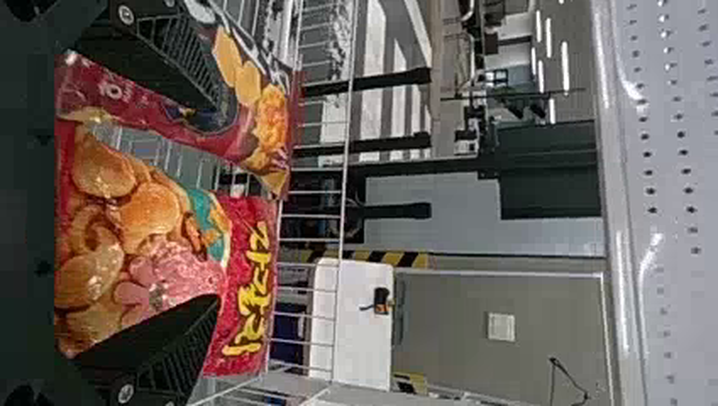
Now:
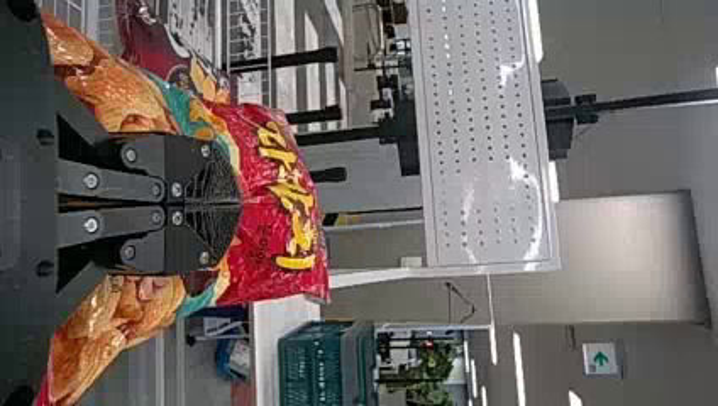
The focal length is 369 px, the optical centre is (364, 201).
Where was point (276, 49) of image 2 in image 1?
[363, 73]
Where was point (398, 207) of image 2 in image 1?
[494, 252]
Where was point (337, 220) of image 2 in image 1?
[416, 261]
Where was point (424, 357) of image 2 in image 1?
out of view
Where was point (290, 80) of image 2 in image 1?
[375, 103]
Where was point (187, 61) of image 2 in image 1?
[207, 27]
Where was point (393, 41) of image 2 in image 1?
[482, 72]
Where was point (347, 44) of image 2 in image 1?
[435, 74]
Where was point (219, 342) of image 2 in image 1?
hidden
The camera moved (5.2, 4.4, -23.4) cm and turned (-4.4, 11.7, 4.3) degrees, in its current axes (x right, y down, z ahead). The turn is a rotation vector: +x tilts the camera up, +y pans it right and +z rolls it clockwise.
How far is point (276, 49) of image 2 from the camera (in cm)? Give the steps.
Match in image 1: (363, 73)
Lens distortion: small
Corrected for the turn = (363, 73) rotated by (4.4, -11.7, -4.3) degrees = (274, 40)
Disparity in y = 40 - 49 = -9 px, too small to triangulate
Depth by eye ≈ 346.5 cm
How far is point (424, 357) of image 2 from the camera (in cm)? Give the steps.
Match in image 1: out of view, so can't triangulate
Depth by eye ≈ 317.0 cm
